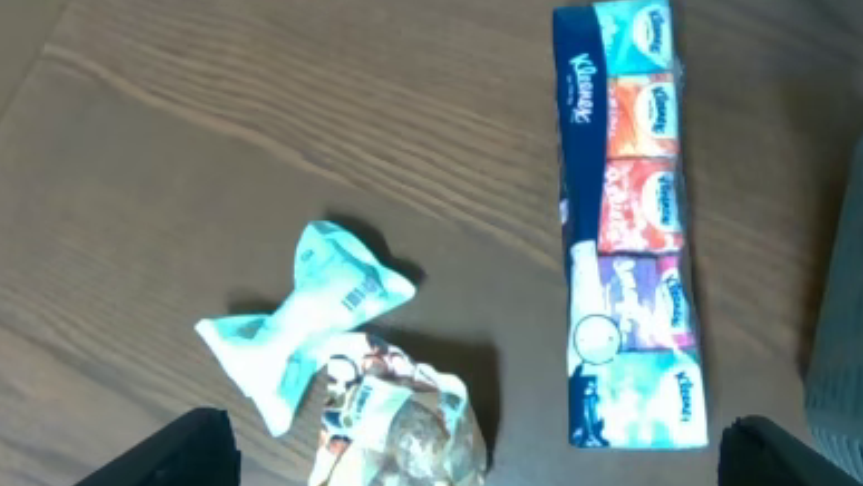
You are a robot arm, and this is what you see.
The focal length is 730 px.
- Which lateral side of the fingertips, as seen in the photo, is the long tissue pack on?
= right
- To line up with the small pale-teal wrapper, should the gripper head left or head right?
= left
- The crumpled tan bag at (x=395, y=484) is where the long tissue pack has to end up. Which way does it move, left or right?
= left
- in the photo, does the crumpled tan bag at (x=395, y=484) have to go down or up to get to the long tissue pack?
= up
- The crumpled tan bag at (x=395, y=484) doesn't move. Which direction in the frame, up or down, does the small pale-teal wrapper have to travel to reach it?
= down
